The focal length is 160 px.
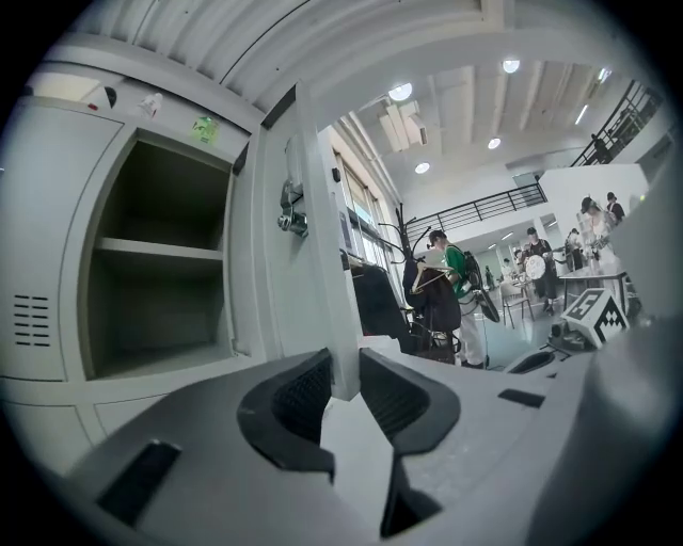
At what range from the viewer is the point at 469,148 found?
11.829 ft

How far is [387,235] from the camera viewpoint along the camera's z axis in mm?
5024

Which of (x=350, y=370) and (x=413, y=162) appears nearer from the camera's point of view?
(x=350, y=370)

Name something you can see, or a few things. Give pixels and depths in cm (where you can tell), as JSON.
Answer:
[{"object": "person", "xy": [458, 293]}, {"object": "door", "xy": [315, 236], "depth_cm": 11.3}]

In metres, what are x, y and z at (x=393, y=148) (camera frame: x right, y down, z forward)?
(1.506, -3.647, 3.980)

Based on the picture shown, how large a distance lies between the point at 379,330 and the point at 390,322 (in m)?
0.08

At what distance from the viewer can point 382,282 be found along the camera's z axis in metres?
1.10

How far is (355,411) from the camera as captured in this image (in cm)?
28.0

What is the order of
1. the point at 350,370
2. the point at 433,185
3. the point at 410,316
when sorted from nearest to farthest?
the point at 350,370 < the point at 410,316 < the point at 433,185

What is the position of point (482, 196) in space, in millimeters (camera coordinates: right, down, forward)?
(4574, -2452, 3989)

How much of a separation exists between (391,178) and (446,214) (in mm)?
2295

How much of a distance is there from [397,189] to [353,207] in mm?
3674

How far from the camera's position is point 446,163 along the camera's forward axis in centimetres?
425.7

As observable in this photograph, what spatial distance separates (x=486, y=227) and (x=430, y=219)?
6.242ft

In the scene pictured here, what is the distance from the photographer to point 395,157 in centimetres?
421.5

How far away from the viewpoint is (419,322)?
95.8 centimetres

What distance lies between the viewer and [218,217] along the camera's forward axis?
0.43m

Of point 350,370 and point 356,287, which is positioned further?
point 356,287
